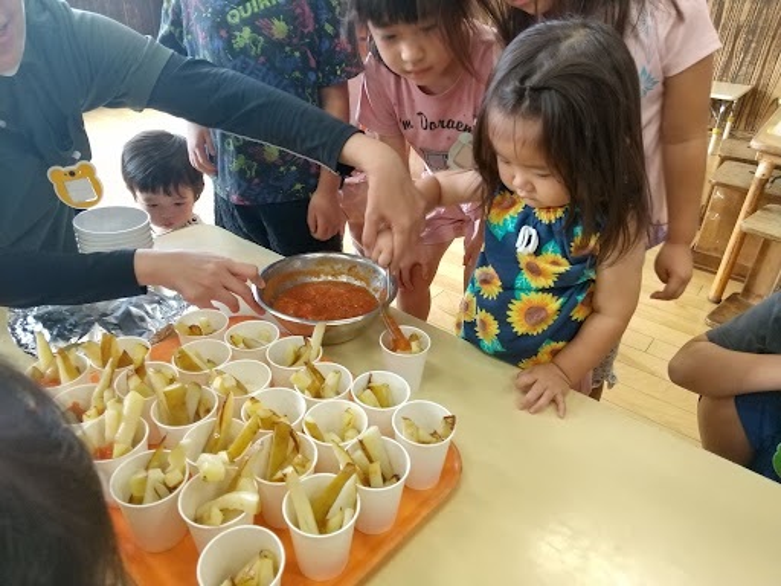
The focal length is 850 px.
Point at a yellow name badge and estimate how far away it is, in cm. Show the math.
Location: (77, 185)
Edge pixels: (48, 171), (102, 196)
Size in the image = sqrt((102 - 48)^2 + (196 - 171)^2) = 60 px
Actual size ≈ 7.5 cm
Distance = focal length * actual size / size in the image = 850 * 7.5 / 60 = 106.2 cm
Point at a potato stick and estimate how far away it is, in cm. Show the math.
Location: (128, 423)
Edge pixels: (118, 457), (136, 392)
Size in the image = sqrt((136 - 118)^2 + (457 - 392)^2) = 67 px
Actual size ≈ 6.2 cm
Distance = focal length * actual size / size in the image = 850 * 6.2 / 67 = 78.7 cm
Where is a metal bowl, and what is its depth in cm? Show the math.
Location: (325, 272)
Edge pixels: (258, 290), (395, 290)
Size in the image = 395 - 258 = 137 px
Actual size ≈ 17.6 cm
Distance = focal length * actual size / size in the image = 850 * 17.6 / 137 = 109.2 cm
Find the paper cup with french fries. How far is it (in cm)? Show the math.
Location: (322, 521)
Edge pixels: (319, 579), (324, 473)
Size in the image = sqrt((324 - 319)^2 + (579 - 473)^2) = 106 px
Actual size ≈ 9.0 cm
Distance = focal length * actual size / size in the image = 850 * 9.0 / 106 = 72.2 cm
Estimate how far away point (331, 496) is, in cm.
73.4
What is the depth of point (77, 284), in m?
0.915
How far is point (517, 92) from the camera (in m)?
0.899
